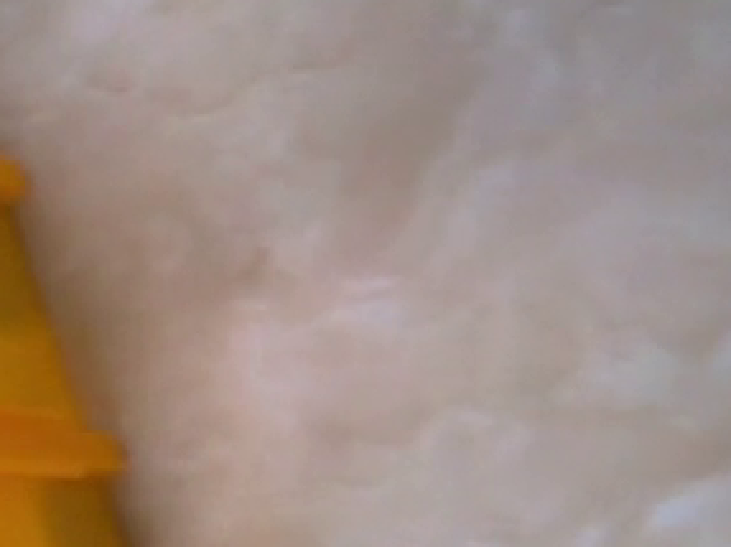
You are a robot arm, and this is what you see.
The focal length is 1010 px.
Depth of the surface at 589,108 from the viewer?
=> Around 22.6 cm
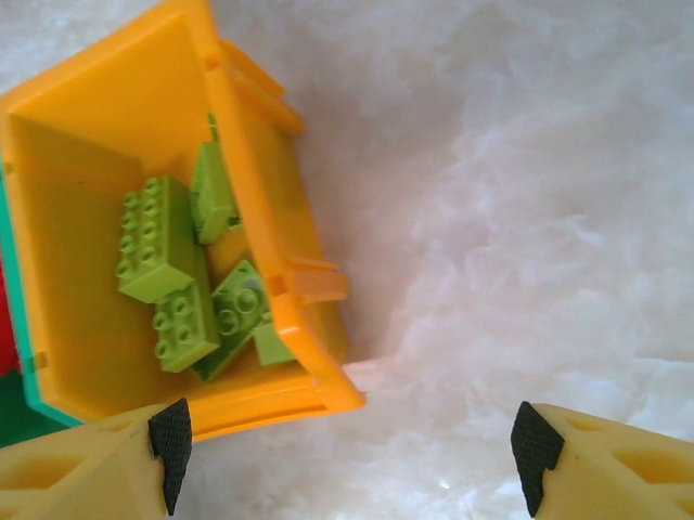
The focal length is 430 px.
Depth of the surface at 36,55 from the viewer?
=> Around 30.2 cm
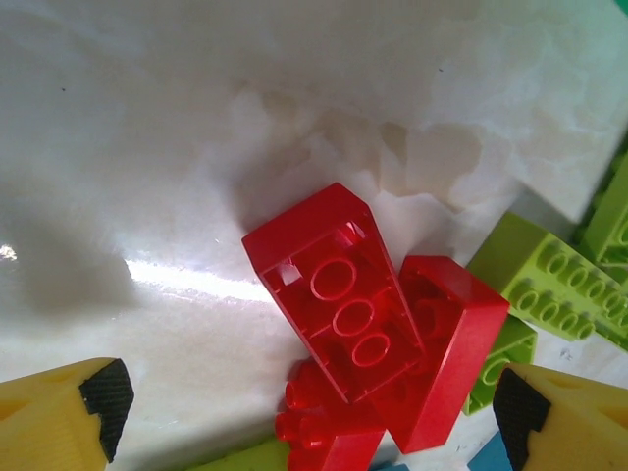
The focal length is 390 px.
Depth of the surface at 255,434 from the viewer?
=> Around 15.1 cm
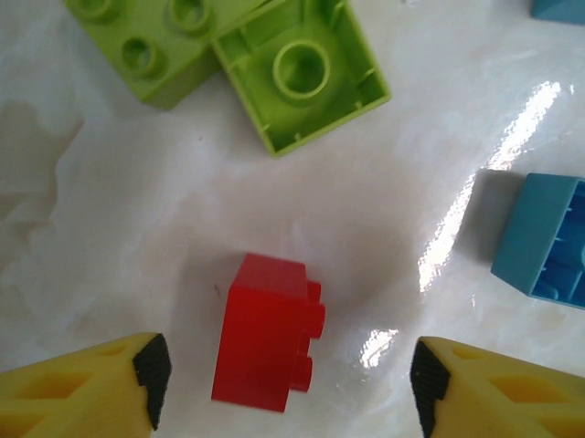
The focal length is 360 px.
Depth of the surface at 309,323 from the viewer?
=> Around 9.0 cm
